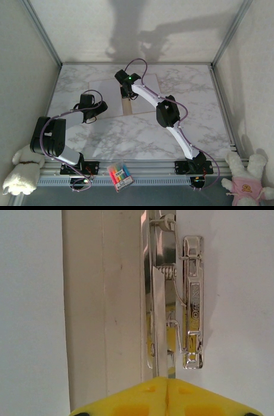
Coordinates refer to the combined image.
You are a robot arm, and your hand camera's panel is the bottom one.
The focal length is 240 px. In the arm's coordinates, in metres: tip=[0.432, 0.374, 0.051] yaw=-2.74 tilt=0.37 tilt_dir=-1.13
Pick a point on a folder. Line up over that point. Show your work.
Folder: at (193, 303)
Spot straight below the gripper: (168, 368)
Error right in the picture ≈ 0.013 m
Error up in the picture ≈ 0.033 m
Picture right, in the arm's axes = (cos(yaw), sin(yaw)) = (cos(-2.74), sin(-2.74)) = (-0.920, -0.391)
Picture up, in the arm's axes = (-sin(yaw), cos(yaw)) = (0.391, -0.920)
Move = error right × picture right + error up × picture up = 0.013 × (-0.920, -0.391) + 0.033 × (0.391, -0.920) = (0.001, -0.035) m
New position = tip + move = (0.432, 0.374) + (0.001, -0.035) = (0.433, 0.339) m
Length of the move = √(0.001² + (-0.035)²) = 0.035 m
Lined up before the move (within 0.02 m)? 0.035 ≥ 0.02, so no
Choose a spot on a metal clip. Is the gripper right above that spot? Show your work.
Metal clip: at (181, 303)
Spot straight below the gripper: (168, 368)
Error right in the picture ≈ 0.007 m
Error up in the picture ≈ 0.032 m
Picture right, in the arm's axes = (cos(yaw), sin(yaw)) = (cos(-2.74), sin(-2.74)) = (-0.920, -0.391)
Picture up, in the arm's axes = (-sin(yaw), cos(yaw)) = (0.391, -0.920)
Move = error right × picture right + error up × picture up = 0.007 × (-0.920, -0.391) + 0.032 × (0.391, -0.920) = (0.006, -0.032) m
New position = tip + move = (0.432, 0.374) + (0.006, -0.032) = (0.438, 0.342) m
Length of the move = √(0.006² + (-0.032)²) = 0.033 m
Lined up (within 0.02 m)? 0.033 ≥ 0.02, so no
